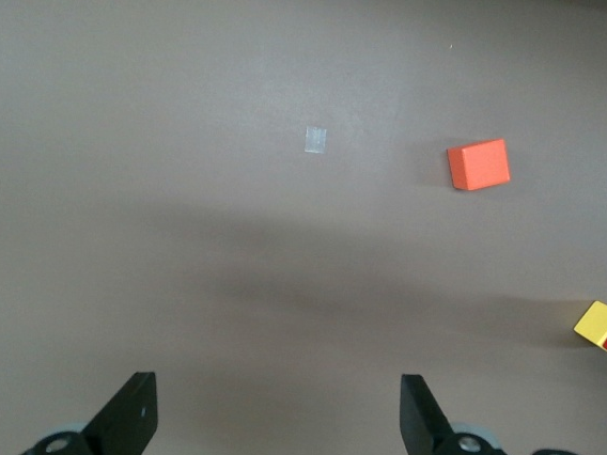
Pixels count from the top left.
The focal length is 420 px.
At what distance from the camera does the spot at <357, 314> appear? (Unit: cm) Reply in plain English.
The spot at <357, 314> lies at roughly 54.3 centimetres from the camera.
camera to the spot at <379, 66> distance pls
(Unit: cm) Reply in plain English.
Seen from the camera, the spot at <379, 66> lies at a depth of 48.6 centimetres.
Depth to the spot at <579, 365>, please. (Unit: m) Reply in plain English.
The estimated depth of the spot at <579, 365> from the camera is 0.558 metres.
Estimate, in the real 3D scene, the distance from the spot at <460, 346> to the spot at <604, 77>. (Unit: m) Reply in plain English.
The straight-line distance between the spot at <460, 346> and the spot at <604, 77> is 0.376 metres.
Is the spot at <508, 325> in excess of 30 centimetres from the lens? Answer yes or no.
yes
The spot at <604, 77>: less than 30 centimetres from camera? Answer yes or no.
no
